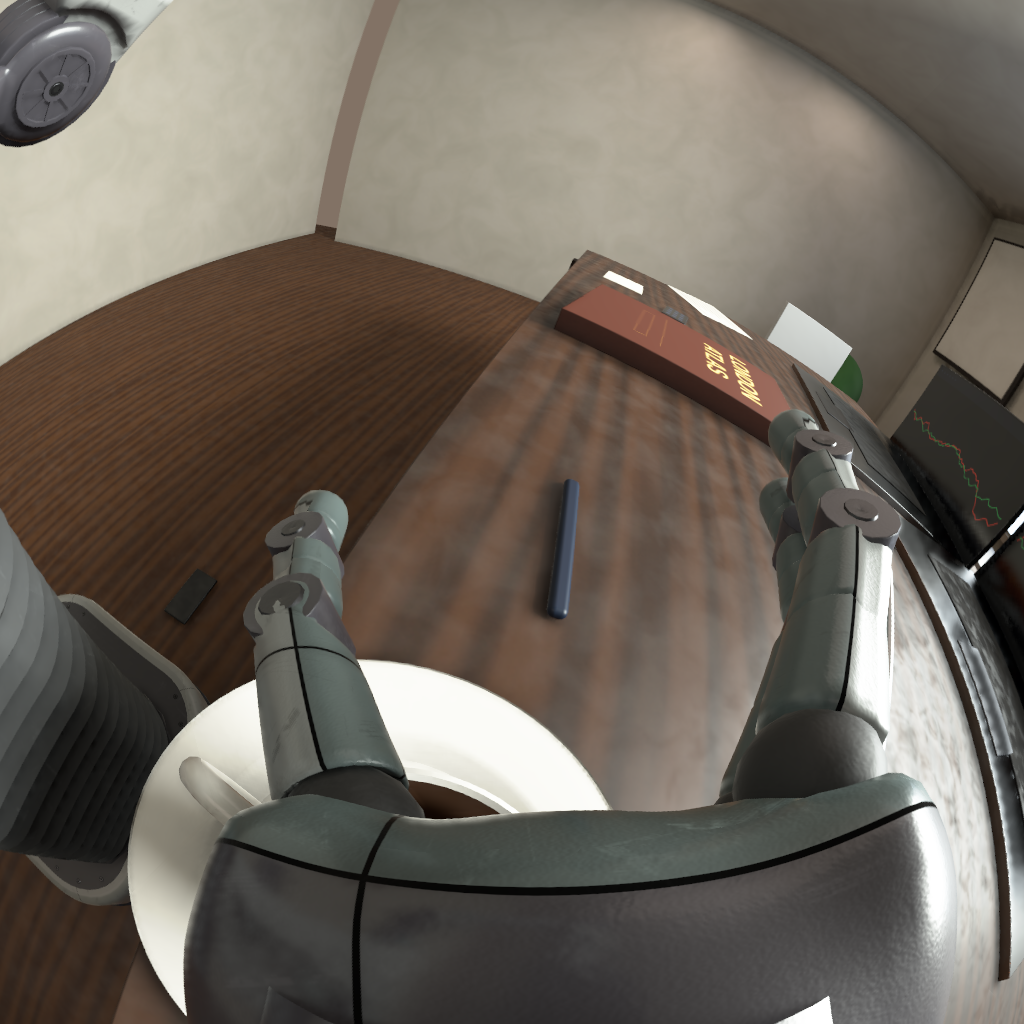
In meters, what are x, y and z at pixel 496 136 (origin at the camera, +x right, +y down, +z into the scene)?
(-0.117, -2.840, 2.461)

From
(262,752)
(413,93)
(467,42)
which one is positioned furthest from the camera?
(413,93)

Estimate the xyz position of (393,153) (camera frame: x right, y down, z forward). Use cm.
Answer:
(-96.8, -292.9, 265.0)

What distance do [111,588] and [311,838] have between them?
1.261m

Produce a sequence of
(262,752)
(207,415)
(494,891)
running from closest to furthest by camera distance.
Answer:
1. (494,891)
2. (262,752)
3. (207,415)

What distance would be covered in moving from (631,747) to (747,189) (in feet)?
11.967

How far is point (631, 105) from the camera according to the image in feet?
6.884

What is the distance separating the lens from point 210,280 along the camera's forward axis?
209.5 cm

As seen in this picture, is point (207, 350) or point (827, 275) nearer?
point (207, 350)

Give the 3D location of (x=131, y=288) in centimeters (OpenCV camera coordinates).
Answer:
(-238.0, -139.8, 174.8)

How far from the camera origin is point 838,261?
236.6cm

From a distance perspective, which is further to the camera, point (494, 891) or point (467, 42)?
point (467, 42)

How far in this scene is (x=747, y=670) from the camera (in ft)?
0.937

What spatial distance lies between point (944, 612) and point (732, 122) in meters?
3.442

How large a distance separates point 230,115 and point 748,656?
3.673 metres

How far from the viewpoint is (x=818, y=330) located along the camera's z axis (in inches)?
68.88

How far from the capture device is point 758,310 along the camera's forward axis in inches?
112.39

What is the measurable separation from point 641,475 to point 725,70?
363.7 centimetres

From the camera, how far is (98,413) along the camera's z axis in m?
1.112

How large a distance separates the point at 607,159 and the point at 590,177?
0.199 metres

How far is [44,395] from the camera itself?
1.047 m

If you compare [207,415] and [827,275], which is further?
[827,275]

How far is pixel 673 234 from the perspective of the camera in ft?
8.803
